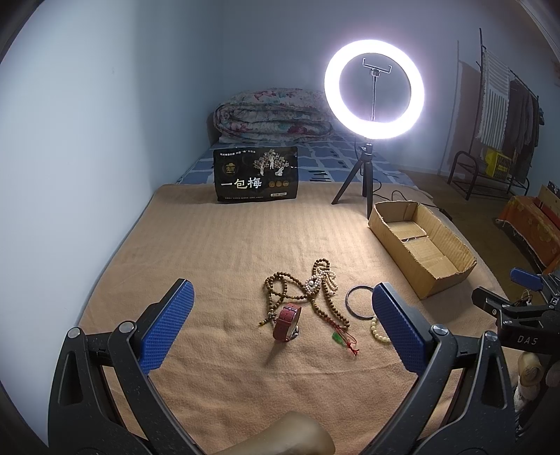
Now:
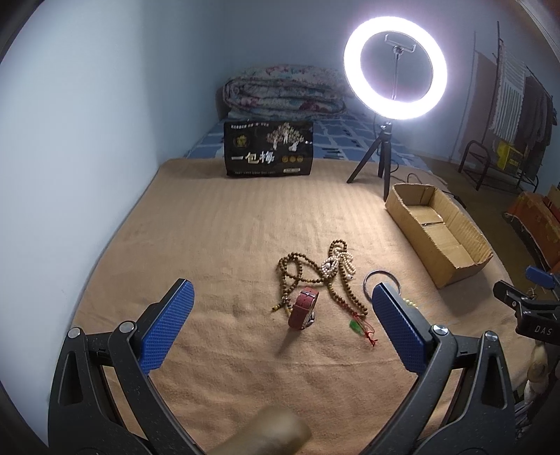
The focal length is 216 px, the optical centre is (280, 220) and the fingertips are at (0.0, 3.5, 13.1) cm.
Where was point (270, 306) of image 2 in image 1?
[257, 321]
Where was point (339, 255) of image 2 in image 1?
[322, 273]
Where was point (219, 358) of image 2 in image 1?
[211, 368]
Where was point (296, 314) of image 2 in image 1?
[280, 327]
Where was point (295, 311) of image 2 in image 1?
[278, 324]
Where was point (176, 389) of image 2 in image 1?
[172, 397]
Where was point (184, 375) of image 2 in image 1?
[179, 384]
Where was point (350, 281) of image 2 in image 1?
[332, 297]
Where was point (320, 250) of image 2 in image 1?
[304, 269]
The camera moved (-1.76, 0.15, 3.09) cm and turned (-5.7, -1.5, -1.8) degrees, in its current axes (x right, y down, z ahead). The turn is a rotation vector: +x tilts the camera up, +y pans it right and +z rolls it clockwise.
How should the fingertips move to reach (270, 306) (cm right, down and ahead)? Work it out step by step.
Same point in image 1: (257, 321)
Lens distortion: too large to triangulate
Depth ≈ 29.7 cm
Right of the camera ≈ -1.4 cm
Down from the camera ≈ 12.5 cm
Offset = (right, down, depth) − fingertips = (-1.4, 12.5, 29.7) − (0.0, 3.5, 13.1) = (-1.4, 9.0, 16.6) cm
Between the fingers? no
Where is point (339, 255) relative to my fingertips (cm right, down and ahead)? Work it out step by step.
Same point in image 1: (322, 273)
Lens distortion: too large to triangulate
Depth ≈ 36.5 cm
Right of the camera ≈ 10.3 cm
Down from the camera ≈ 6.1 cm
Offset = (right, down, depth) − fingertips = (10.3, 6.1, 36.5) − (0.0, 3.5, 13.1) = (10.3, 2.6, 23.4) cm
Between the fingers? no
